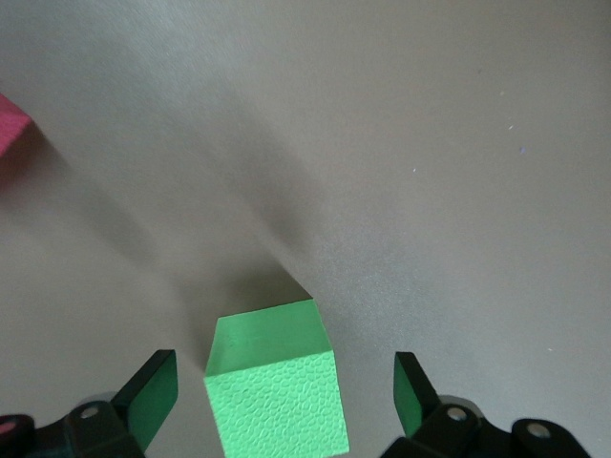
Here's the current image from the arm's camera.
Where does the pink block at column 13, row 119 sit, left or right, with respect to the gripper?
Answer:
Left, I think.
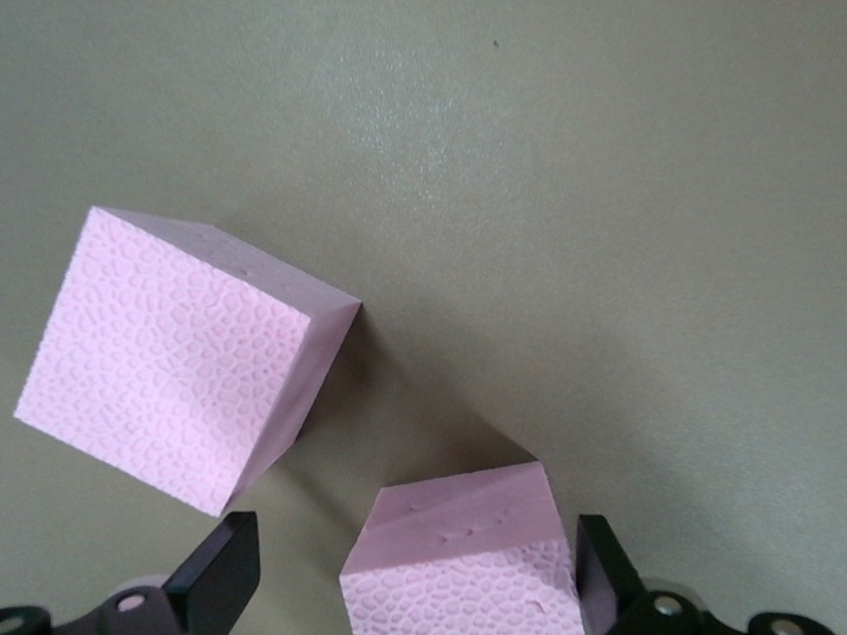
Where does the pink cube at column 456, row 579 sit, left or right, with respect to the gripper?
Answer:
Right, I think.
